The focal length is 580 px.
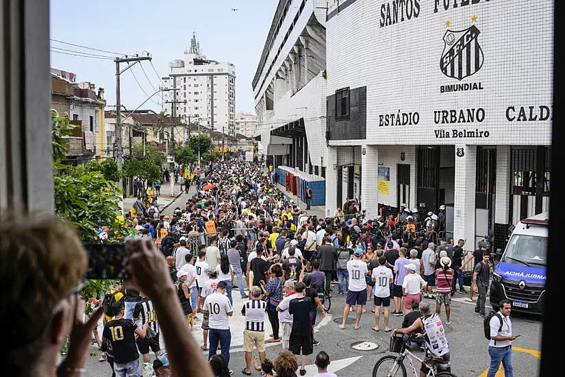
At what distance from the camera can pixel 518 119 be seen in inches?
812

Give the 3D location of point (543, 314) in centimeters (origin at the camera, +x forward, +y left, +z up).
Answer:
(131, -59, -28)

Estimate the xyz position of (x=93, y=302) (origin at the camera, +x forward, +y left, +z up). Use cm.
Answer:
(999, 325, -196)

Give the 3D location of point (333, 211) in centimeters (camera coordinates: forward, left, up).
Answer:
(3544, -309, -140)

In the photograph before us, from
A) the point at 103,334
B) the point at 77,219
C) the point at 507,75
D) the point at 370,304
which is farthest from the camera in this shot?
the point at 507,75

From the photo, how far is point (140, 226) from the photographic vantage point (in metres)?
19.4

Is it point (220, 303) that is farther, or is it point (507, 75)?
point (507, 75)

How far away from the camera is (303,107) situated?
42.2m

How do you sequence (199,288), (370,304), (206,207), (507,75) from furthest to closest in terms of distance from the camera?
(206,207), (507,75), (370,304), (199,288)

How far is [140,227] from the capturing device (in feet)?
61.4

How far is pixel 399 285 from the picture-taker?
14.5 m

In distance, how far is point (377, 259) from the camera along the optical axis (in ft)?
50.0

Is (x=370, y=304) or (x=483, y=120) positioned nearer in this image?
(x=370, y=304)

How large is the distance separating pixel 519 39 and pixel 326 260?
36.8ft

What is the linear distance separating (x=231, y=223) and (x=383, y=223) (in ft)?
21.8

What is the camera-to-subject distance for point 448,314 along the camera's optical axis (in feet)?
46.3

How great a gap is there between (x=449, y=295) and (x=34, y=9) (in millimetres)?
13643

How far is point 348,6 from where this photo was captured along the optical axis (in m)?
30.0

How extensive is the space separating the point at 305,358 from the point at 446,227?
1643cm

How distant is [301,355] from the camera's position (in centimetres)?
1179

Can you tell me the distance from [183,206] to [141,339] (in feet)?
105

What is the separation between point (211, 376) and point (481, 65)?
22.1m
